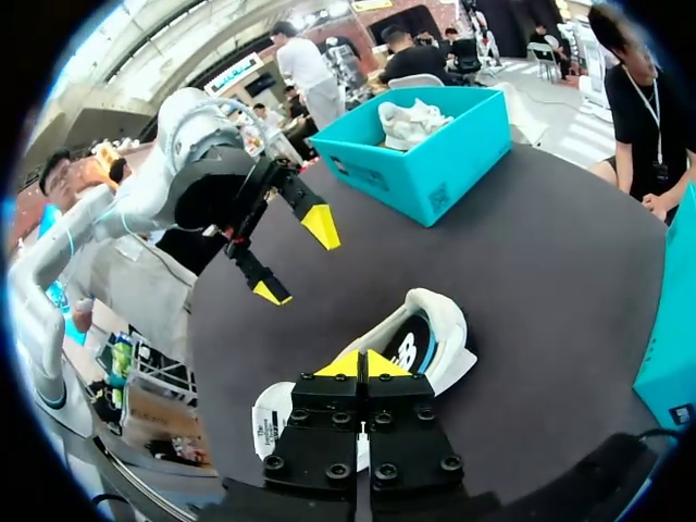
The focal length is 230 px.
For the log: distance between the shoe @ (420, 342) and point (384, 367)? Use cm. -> Estimated: 10.4 cm.
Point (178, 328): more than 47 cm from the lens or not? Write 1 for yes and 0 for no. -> 1
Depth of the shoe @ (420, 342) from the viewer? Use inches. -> Approximately 7.4 in.
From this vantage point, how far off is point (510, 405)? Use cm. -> 18.0 cm from the camera.
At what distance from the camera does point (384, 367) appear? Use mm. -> About 93 mm from the camera.
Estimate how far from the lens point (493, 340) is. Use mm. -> 232 mm.
